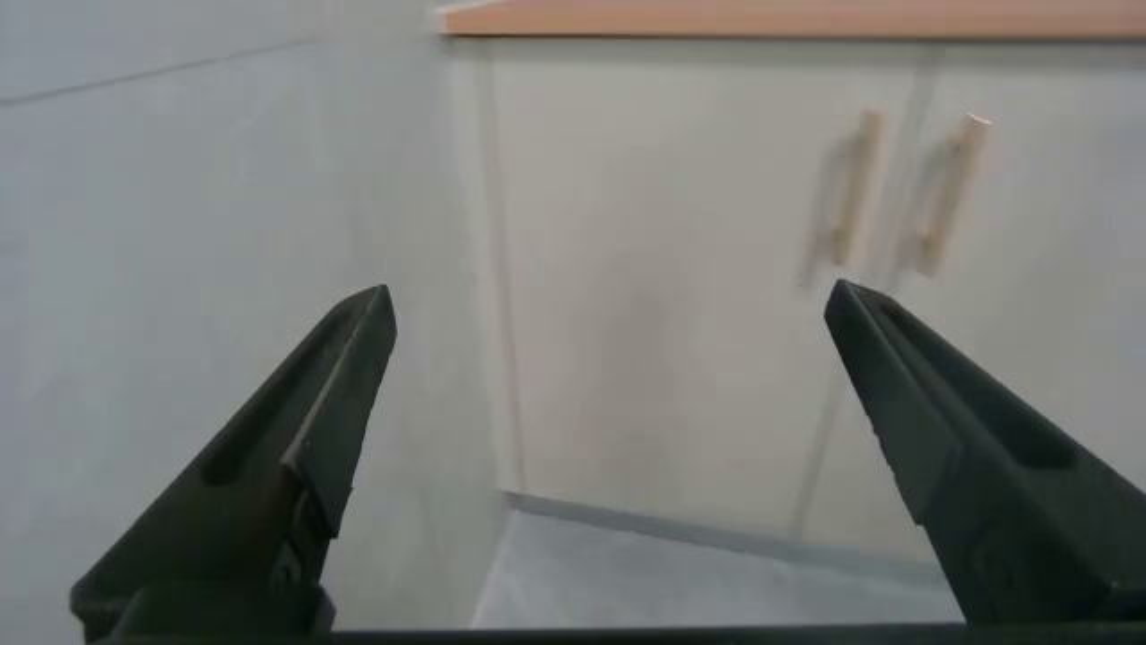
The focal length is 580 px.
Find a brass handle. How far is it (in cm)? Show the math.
Location: (969, 142)
Endpoints: (922, 271), (977, 117)
Span in the image = √((977 − 922)² + (271 − 117)²) = 164 px
True span ≈ 14.7 cm
Distance from the camera = focal length × true span ÷ span in the image = 580 × 14.7 ÷ 164 = 52.0 cm
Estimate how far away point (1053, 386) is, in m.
0.631
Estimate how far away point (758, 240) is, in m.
0.610
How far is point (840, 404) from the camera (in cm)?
70.2
